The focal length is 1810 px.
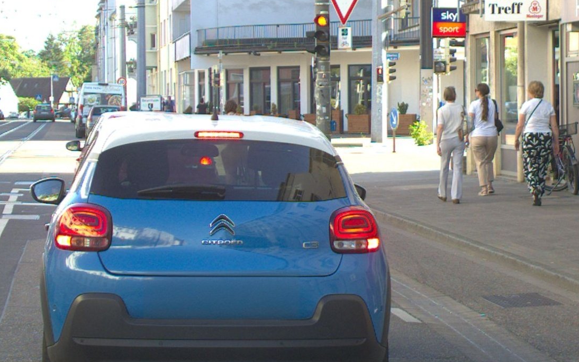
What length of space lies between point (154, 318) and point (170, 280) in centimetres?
19

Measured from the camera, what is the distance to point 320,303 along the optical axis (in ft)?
27.2

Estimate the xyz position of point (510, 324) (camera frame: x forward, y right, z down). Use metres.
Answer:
(13.23, 1.61, 1.04)

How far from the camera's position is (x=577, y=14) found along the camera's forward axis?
27555 millimetres

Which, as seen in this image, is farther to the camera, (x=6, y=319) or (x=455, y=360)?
(x=6, y=319)

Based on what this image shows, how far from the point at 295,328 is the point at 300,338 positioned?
0.21 feet

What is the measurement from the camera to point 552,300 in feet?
47.7

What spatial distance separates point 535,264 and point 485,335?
13.7 feet

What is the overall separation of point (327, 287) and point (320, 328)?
0.62 ft

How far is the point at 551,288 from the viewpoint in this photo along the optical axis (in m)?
15.5

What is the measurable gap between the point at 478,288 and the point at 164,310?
773 centimetres

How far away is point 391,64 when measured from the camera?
69.4 metres

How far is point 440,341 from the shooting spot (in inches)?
481

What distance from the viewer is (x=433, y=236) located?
70.7 feet

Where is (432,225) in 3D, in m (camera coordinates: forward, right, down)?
(21.83, 1.72, 0.53)

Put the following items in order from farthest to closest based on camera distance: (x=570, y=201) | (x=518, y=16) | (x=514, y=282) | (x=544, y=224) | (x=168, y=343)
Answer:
(x=518, y=16) > (x=570, y=201) > (x=544, y=224) > (x=514, y=282) > (x=168, y=343)

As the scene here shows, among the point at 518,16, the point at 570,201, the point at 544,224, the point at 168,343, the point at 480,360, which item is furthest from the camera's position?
the point at 518,16

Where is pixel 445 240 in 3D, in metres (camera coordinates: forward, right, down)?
(20.73, 1.78, 0.68)

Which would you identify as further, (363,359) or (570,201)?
(570,201)

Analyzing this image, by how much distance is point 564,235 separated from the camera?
1942 centimetres

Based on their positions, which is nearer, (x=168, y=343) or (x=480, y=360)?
(x=168, y=343)

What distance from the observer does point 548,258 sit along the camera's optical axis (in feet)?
56.2

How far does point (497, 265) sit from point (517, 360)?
20.7 feet
